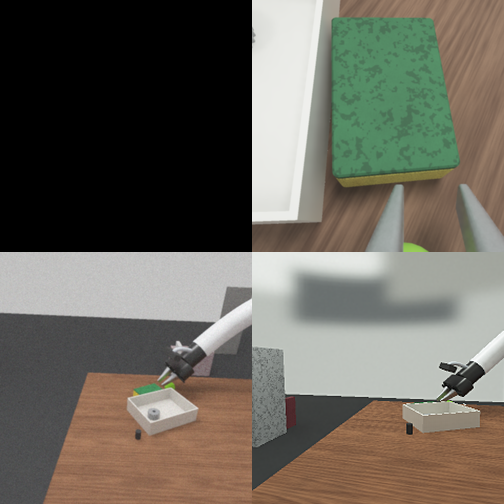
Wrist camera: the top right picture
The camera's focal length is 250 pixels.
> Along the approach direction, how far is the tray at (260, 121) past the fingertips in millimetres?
52
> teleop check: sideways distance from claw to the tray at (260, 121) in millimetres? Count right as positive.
-103
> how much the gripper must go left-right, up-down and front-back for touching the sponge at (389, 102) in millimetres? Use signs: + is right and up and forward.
(-21, +32, +38)
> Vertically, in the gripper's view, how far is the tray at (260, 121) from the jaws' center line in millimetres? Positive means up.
+14
